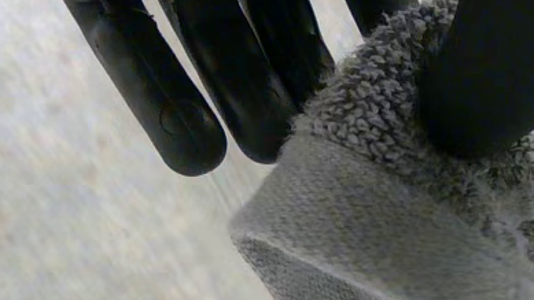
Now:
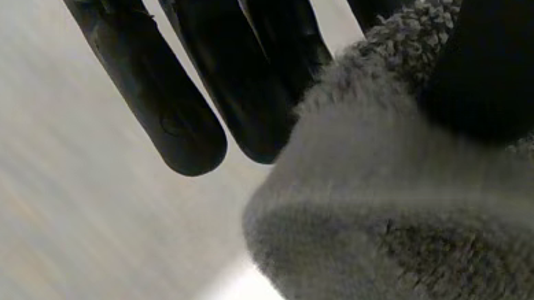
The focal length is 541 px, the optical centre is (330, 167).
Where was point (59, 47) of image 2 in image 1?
[128, 267]
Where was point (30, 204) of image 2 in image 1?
out of view
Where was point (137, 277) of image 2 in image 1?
out of view
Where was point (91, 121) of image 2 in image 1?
out of view
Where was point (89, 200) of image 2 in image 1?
out of view
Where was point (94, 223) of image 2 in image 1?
out of view
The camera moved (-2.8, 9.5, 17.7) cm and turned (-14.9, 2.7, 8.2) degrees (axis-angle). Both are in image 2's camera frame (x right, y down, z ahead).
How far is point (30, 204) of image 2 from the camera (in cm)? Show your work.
In image 1: out of view, so can't triangulate
Depth by eye ≈ 47.8 cm
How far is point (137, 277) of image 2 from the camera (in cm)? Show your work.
In image 1: out of view, so can't triangulate
Depth by eye ≈ 53.2 cm
